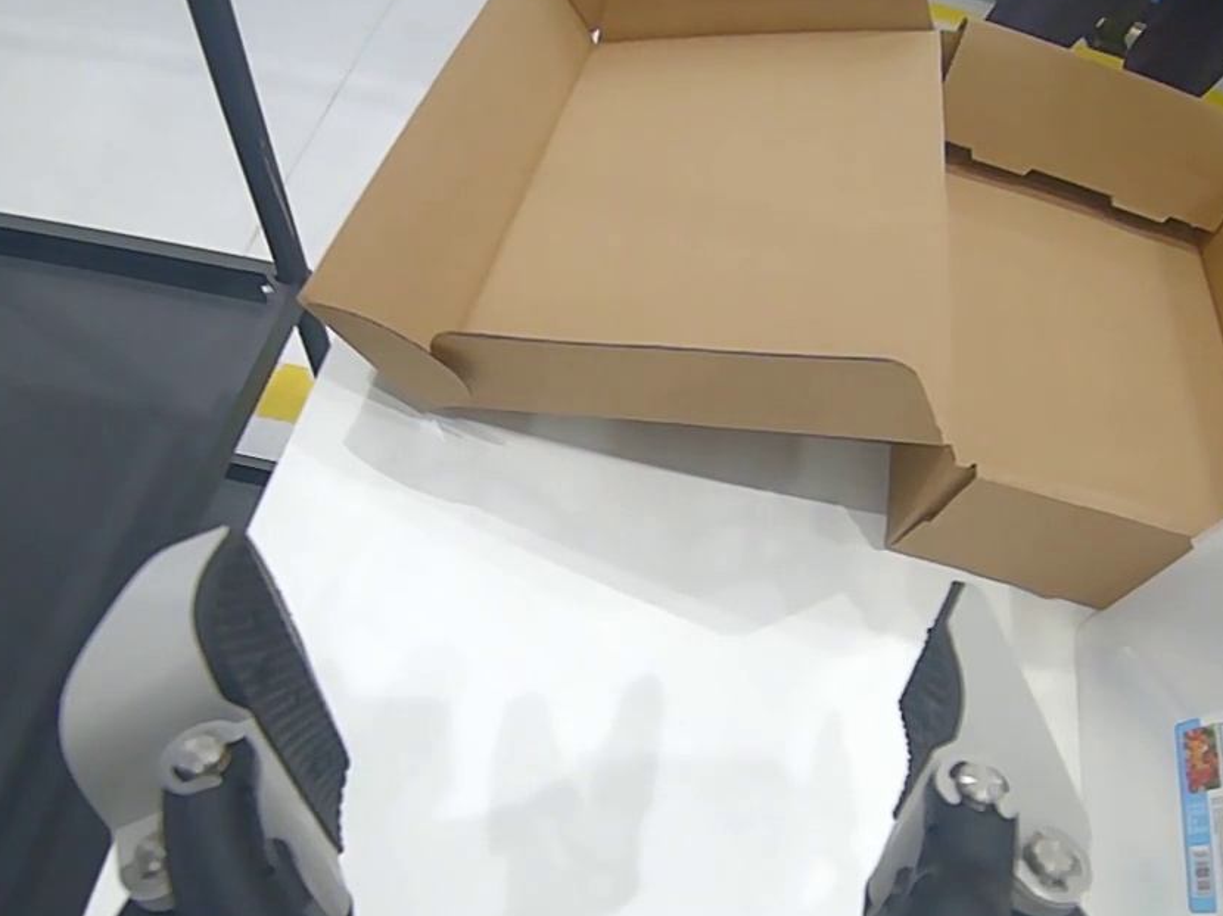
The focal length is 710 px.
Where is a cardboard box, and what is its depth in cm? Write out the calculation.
Location: (668, 187)
Endpoints: (394, 147), (944, 186)
Size in pixels = √((944 - 394)² + (186 - 147)²) = 551 px
Physical size ≈ 24.6 cm
Distance = focal length × physical size / size in pixels = 710 × 24.6 / 551 = 31.7 cm
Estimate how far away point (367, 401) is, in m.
0.32
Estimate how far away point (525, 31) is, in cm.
37.2
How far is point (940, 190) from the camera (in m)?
0.31
